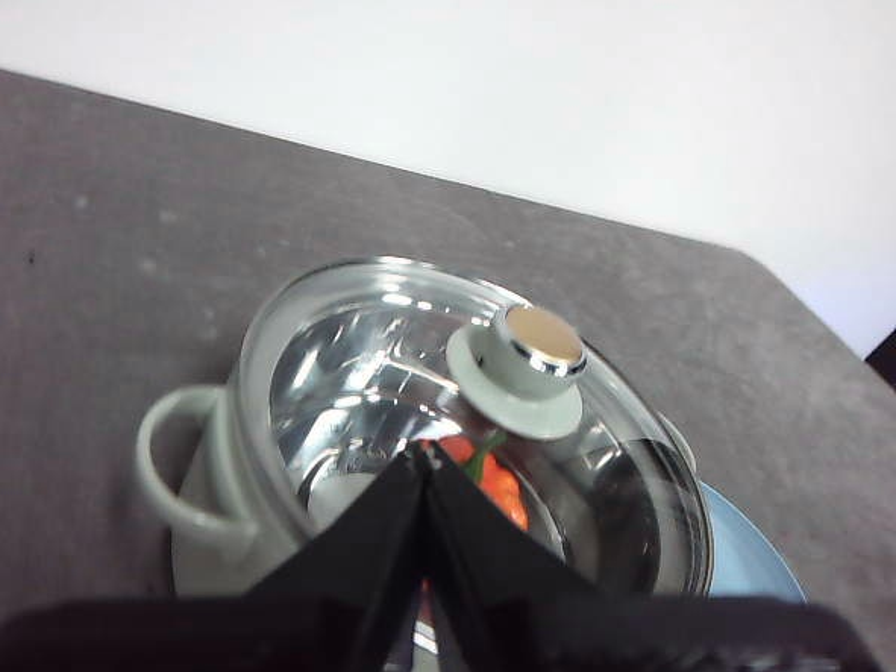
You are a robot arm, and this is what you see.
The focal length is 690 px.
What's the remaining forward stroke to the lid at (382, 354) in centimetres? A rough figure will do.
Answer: 26 centimetres
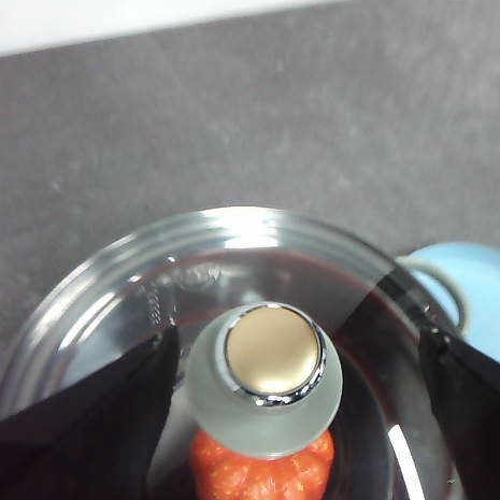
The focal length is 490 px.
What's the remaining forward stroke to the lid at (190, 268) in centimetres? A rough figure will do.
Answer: 18 centimetres
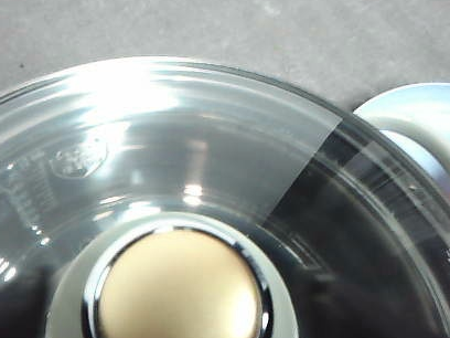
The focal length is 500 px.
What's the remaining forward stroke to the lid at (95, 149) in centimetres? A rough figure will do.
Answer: 11 centimetres
